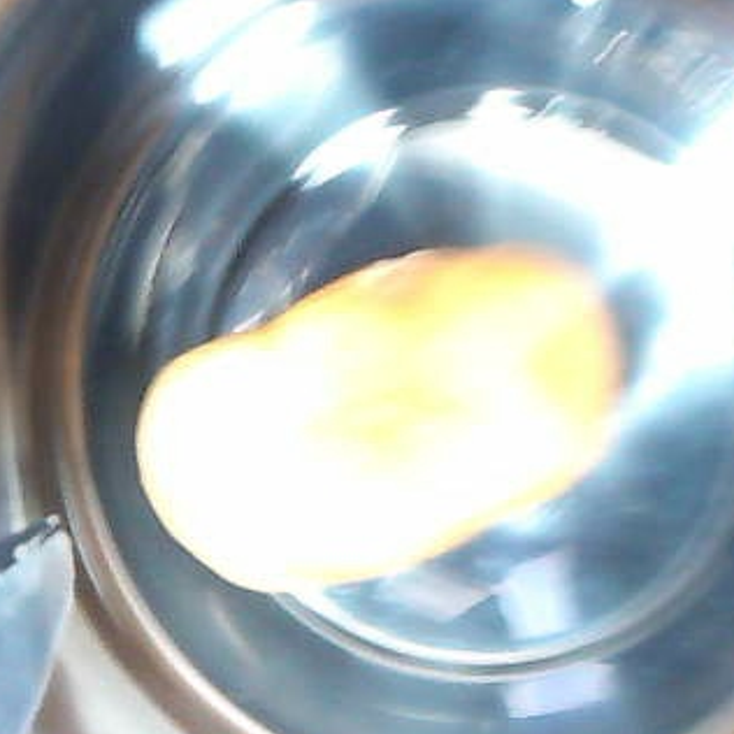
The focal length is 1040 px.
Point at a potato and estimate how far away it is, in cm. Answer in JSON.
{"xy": [328, 444], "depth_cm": 18.5}
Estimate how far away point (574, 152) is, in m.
0.233
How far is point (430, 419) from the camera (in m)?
0.186
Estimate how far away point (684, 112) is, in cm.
22.5
